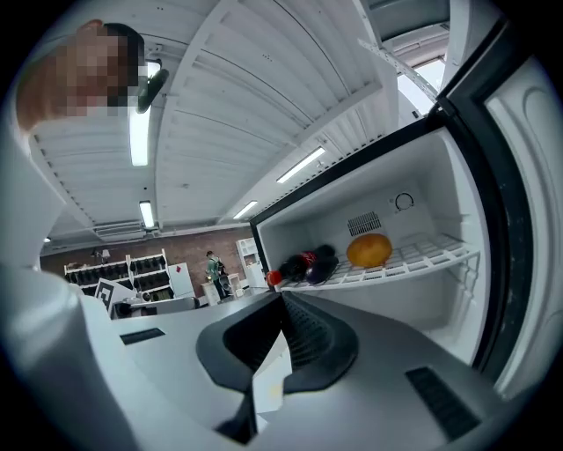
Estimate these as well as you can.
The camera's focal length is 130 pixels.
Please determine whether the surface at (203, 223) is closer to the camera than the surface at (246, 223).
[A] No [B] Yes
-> [B]
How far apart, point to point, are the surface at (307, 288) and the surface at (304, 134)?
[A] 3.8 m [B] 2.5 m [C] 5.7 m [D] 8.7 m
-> [B]
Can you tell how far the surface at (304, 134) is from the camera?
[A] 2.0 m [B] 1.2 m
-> [A]
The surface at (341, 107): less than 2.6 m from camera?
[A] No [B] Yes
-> [B]
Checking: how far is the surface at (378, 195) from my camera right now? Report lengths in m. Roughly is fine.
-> 0.3 m
